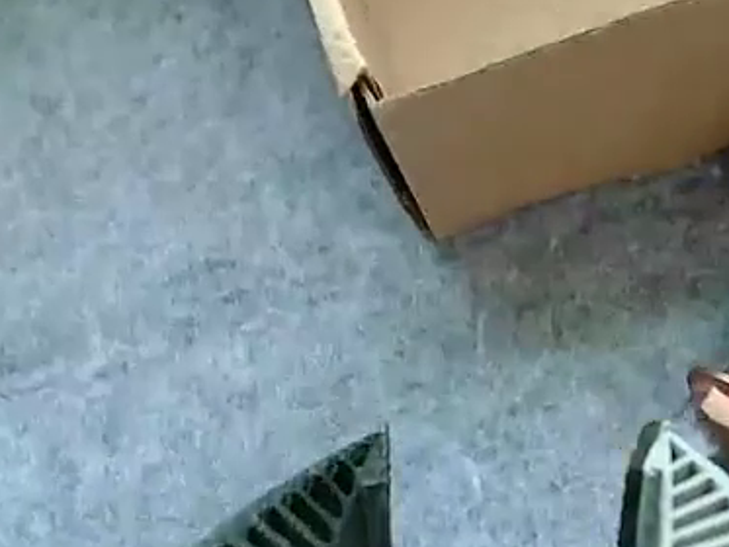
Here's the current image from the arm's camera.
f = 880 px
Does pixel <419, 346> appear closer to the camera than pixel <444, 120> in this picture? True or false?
False
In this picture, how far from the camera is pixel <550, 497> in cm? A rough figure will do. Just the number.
18
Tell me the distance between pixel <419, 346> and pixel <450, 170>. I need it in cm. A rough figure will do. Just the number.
4
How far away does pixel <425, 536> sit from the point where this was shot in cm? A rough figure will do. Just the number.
19
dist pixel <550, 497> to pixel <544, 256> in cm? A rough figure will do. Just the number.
6
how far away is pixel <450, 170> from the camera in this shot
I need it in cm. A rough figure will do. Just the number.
18
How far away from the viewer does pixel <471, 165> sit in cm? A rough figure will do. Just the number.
18
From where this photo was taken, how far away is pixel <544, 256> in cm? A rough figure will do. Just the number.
20
